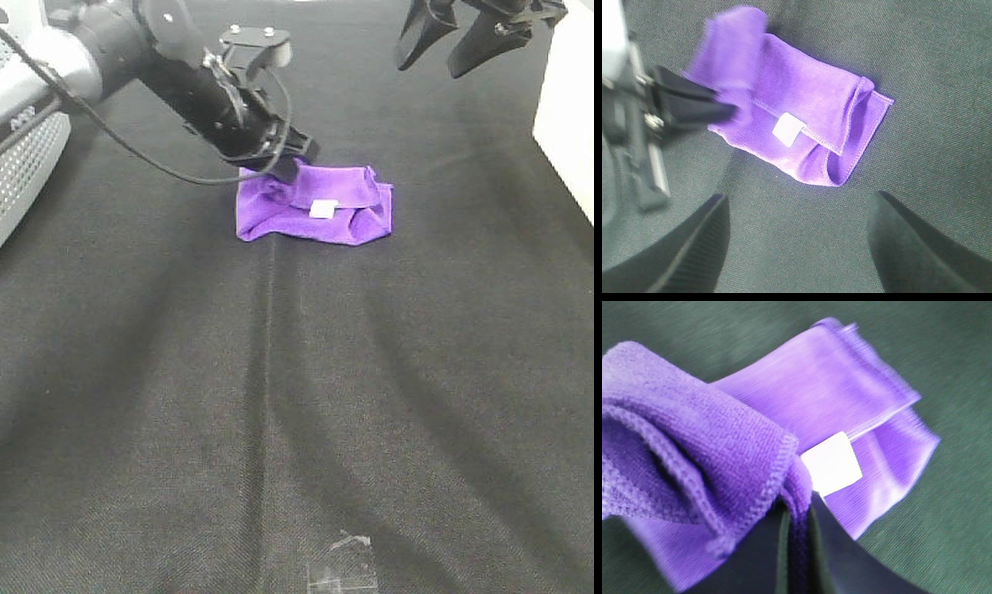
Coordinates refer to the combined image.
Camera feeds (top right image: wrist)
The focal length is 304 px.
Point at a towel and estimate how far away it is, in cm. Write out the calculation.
Position in the image: (803, 122)
Edges: (745, 149), (806, 54)
Apparent span = √((806 − 745)² + (149 − 54)²) = 113 px
Real span ≈ 11.4 cm
Distance from the camera = focal length × real span ÷ apparent span = 304 × 11.4 ÷ 113 = 30.7 cm
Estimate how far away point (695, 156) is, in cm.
35.5
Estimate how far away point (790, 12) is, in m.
0.335
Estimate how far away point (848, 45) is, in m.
0.313
